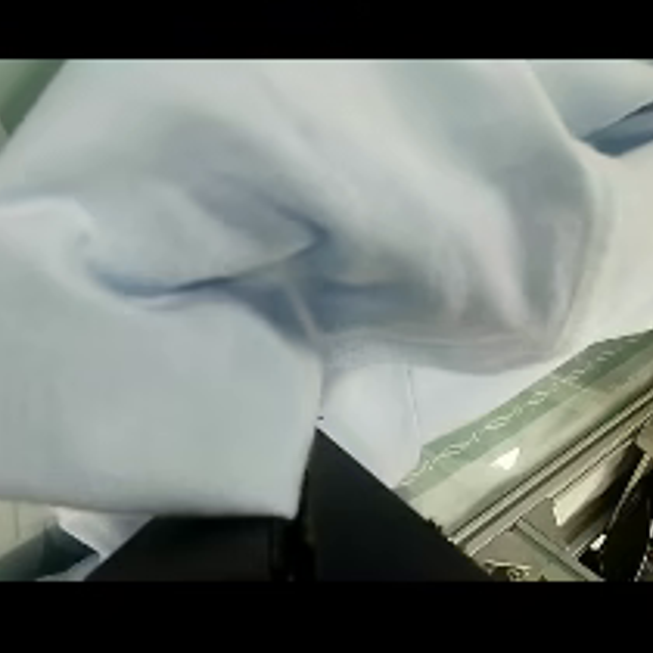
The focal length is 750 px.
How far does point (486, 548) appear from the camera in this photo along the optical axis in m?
0.44

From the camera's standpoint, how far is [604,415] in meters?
0.48

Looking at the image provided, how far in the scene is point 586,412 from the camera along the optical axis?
448 mm

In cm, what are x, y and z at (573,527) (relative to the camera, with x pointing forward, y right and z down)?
(56.7, 18.6, 15.1)

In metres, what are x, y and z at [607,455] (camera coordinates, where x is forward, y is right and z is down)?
(0.525, 0.195, 0.090)

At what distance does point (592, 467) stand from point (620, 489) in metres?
0.12

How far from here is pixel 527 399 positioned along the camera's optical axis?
0.37 meters

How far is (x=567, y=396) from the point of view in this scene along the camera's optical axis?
1.343ft

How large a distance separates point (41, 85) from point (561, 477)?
0.42 metres

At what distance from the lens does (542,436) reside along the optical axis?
1.353 feet

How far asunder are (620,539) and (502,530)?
242 millimetres

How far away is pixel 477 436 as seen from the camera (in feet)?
1.13

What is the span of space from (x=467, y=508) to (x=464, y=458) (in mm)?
51

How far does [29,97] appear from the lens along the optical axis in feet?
0.41

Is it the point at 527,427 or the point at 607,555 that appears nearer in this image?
the point at 527,427

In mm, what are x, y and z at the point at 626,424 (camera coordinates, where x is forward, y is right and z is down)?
(521, 206, 67)

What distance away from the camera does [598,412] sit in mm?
465

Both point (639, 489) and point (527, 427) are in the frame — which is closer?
point (527, 427)

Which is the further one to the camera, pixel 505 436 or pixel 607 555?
pixel 607 555

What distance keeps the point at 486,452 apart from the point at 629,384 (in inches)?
6.53

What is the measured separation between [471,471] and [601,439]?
0.18 m
